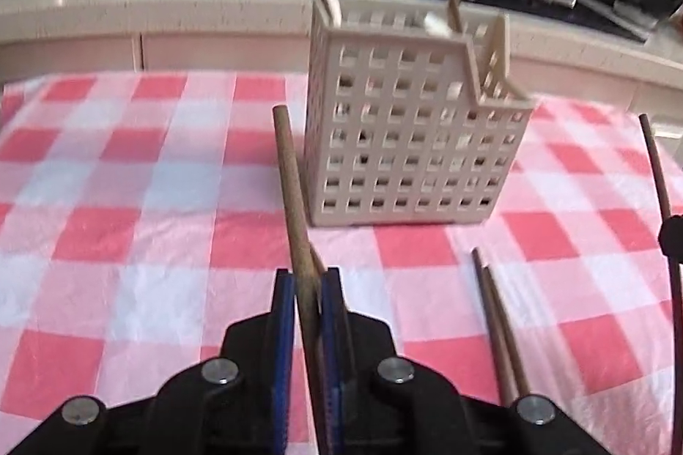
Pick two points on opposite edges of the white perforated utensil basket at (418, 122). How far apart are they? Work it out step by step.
Physical size ~ 16.1 cm
Edges: (413, 222), (426, 1)
Apparent size = sqrt((426 - 413)**2 + (222 - 1)**2) = 221 px
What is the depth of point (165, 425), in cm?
6.4
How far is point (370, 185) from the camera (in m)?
0.30
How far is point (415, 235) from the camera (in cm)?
32.0
